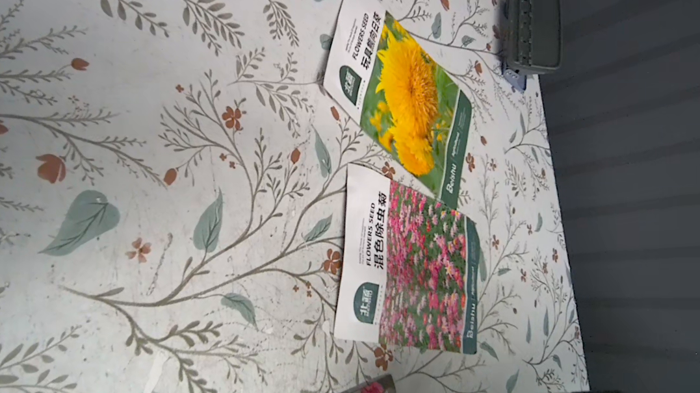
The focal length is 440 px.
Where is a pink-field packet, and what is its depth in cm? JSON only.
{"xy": [411, 269], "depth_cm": 33.4}
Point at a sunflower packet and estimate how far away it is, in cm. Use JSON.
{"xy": [407, 103], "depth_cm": 36.1}
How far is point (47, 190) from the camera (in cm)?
18.3
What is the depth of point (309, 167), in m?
0.282
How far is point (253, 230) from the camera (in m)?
0.247
